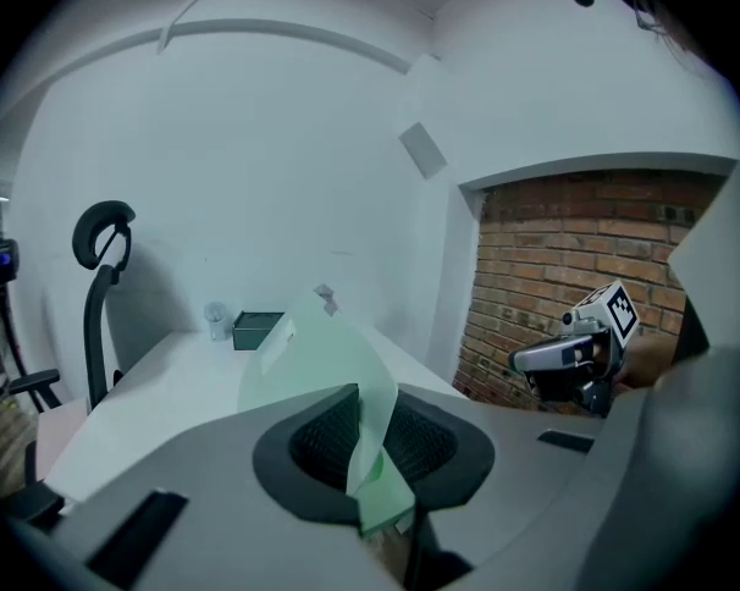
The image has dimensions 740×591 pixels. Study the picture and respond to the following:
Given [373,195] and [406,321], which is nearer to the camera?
[373,195]

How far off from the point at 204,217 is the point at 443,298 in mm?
933

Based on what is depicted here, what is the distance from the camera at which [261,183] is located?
50.5 cm

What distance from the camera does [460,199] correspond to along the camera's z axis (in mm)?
690

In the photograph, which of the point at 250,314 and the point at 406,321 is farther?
the point at 406,321

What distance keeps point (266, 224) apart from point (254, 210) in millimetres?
62

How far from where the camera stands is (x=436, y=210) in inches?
28.33

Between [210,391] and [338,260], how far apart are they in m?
0.560

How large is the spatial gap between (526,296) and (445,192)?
1.688 ft

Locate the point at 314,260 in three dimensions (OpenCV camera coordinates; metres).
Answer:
(-0.200, -0.126, 0.640)

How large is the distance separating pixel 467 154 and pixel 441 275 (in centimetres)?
52.2

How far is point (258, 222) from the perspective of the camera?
0.530m

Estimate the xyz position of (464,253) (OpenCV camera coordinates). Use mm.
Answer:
(412, -183, 745)

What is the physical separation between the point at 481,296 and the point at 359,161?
0.754m

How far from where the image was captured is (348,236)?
2.218 ft

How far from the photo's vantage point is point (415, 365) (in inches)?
20.23

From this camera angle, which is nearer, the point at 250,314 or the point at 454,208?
the point at 250,314

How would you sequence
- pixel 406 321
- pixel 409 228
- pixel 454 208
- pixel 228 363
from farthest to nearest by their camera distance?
pixel 406 321
pixel 409 228
pixel 454 208
pixel 228 363

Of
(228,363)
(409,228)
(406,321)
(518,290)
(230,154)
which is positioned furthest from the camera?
(406,321)

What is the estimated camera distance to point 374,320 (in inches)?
31.39

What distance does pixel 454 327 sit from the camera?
2.635ft

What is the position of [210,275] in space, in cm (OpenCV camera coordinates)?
(-52.7, -6.7, 49.0)

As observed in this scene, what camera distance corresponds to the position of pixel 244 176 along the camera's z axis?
47.4 centimetres
